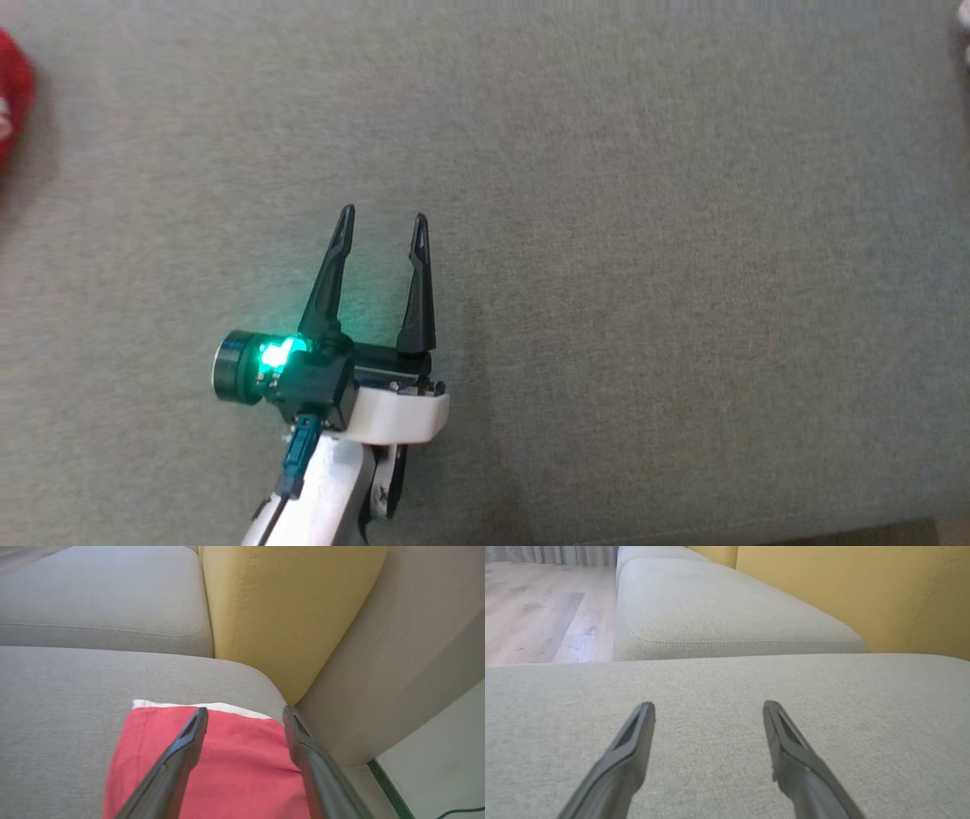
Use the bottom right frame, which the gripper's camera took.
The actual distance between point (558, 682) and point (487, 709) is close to 0.06 metres.
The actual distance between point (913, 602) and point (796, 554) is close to 0.49 metres.
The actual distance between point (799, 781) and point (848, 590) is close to 0.81 metres.
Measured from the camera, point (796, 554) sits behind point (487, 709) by 0.80 metres.
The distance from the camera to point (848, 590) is 0.77 metres.
